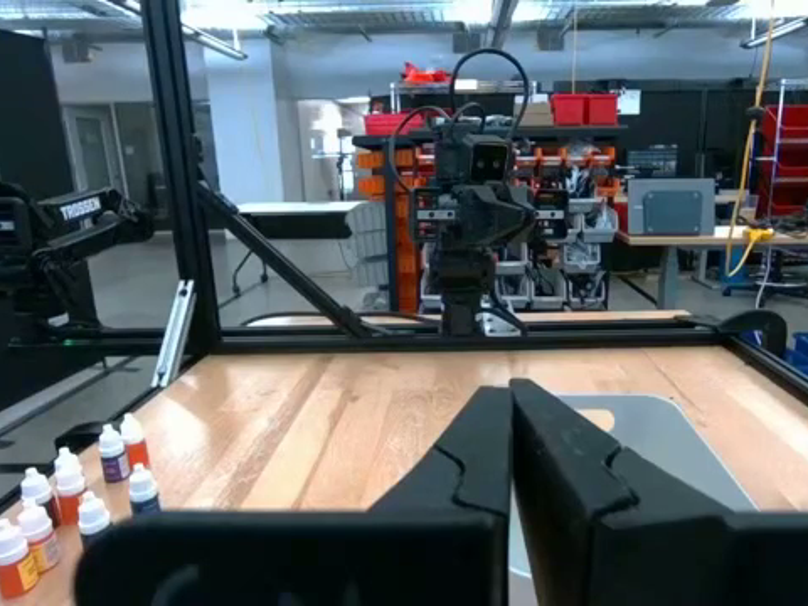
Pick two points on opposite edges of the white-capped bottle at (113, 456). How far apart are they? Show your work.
True size ≈ 4.8 cm
Endpoints: (108, 424), (118, 480)
Apparent size = √((118 − 108)² + (480 − 424)²) = 57 px
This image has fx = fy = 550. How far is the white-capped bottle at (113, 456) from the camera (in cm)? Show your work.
Depth = focal length × true size / apparent size = 550 × 4.8 / 57 = 46.3 cm
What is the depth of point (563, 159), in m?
2.182
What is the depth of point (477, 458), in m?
0.071
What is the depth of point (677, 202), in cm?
223.8
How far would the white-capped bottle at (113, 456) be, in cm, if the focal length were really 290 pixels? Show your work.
Depth = focal length × true size / apparent size = 290 × 4.8 / 57 = 24.4 cm
